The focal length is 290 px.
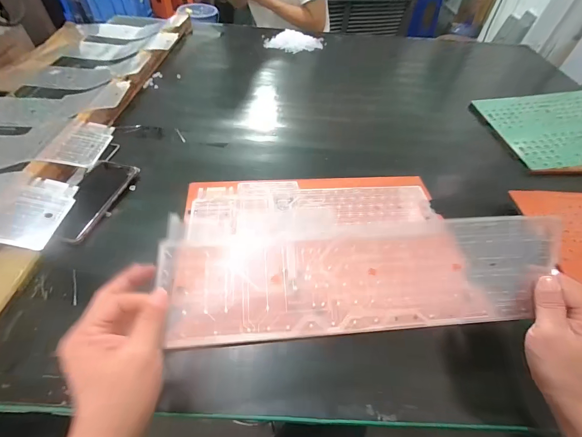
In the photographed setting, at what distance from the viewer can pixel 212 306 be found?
0.272 metres

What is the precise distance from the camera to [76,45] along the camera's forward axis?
95.9 centimetres

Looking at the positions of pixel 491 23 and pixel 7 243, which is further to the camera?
pixel 491 23

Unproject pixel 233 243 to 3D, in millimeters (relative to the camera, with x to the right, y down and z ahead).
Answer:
(-61, 26, 303)

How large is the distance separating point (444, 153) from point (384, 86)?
762mm

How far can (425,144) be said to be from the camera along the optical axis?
2477mm

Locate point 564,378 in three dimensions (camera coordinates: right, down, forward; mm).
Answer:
(250, 147, 262)

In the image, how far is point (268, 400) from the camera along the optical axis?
516 millimetres

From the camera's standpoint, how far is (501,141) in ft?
2.151

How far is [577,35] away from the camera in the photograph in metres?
1.487

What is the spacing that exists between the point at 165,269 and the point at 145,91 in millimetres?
627

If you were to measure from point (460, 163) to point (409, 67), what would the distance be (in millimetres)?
915

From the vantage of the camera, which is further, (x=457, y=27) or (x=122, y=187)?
(x=457, y=27)

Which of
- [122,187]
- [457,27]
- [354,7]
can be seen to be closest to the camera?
[122,187]

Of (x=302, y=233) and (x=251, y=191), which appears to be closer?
(x=302, y=233)

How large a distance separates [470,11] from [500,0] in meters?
0.451

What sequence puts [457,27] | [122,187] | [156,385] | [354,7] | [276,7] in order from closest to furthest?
[156,385] < [122,187] < [276,7] < [354,7] < [457,27]

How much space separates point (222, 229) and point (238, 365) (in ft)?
1.103

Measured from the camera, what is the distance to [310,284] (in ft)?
0.983

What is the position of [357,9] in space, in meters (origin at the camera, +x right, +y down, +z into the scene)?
(0.418, -1.313, 1.797)

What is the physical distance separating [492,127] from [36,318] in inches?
36.08

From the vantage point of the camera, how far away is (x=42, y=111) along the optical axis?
24.74 inches

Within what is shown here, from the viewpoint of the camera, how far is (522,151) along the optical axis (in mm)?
619
